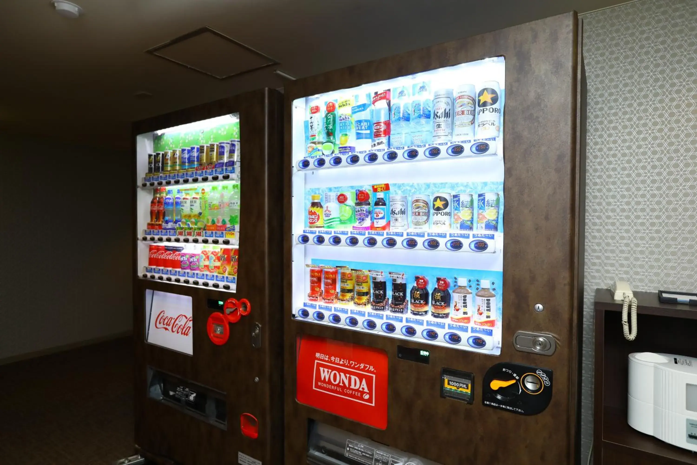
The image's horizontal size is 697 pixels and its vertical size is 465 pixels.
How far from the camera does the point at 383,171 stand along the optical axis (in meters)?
1.75

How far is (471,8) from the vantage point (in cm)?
212

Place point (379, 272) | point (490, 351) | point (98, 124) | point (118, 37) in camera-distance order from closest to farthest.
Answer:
1. point (490, 351)
2. point (379, 272)
3. point (118, 37)
4. point (98, 124)

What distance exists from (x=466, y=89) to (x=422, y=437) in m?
1.34

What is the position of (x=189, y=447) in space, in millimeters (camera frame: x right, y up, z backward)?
(-926, -1255, -2303)

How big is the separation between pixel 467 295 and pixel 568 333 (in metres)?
0.37

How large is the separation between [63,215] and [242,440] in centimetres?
474

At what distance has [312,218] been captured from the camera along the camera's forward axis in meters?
1.88

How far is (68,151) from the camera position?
208 inches

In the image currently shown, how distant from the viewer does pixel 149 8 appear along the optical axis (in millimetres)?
2125

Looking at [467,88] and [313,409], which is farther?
[313,409]

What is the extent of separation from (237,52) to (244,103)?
885mm

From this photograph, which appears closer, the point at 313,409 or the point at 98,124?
the point at 313,409

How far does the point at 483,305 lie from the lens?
1.48 meters

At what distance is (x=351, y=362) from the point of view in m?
1.74

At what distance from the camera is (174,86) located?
3.35m

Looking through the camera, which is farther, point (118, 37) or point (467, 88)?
point (118, 37)

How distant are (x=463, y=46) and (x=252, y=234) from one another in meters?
1.27

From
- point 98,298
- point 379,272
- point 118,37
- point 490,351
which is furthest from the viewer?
point 98,298

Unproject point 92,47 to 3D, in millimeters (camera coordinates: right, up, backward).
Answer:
(-1657, 1200, -2553)

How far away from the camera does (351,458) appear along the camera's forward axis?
1.74 m

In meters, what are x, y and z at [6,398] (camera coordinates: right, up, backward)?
(-3.28, -1.59, -3.78)

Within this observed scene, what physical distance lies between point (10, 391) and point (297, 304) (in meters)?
3.92
